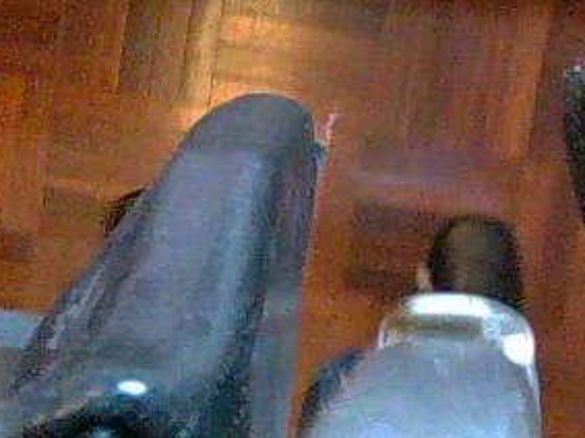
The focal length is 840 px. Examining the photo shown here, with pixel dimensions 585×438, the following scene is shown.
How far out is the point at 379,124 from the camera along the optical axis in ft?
2.140

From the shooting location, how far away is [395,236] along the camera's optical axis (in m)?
0.663

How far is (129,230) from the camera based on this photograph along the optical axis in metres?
0.070

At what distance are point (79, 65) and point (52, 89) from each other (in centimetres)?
3.1

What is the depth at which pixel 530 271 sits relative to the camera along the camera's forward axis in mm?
642

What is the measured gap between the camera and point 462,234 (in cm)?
63.1

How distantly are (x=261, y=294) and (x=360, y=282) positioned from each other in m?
0.614

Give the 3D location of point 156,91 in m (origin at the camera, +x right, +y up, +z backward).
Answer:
(-0.110, 0.105, -0.690)

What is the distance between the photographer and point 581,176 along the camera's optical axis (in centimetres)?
9.3

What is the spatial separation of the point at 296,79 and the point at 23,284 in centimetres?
29.3

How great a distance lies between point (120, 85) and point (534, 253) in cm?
36.4

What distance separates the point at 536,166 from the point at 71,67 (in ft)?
1.277

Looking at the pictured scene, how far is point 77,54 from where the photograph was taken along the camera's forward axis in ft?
2.300

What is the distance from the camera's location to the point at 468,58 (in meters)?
0.627

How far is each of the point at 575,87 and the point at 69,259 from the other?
674 millimetres

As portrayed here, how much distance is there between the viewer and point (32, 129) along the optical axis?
72.0cm

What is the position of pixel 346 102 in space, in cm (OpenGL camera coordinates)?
(4.3, 9.4, -65.6)

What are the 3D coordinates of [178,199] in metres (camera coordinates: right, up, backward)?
(-0.009, 0.002, -0.070)
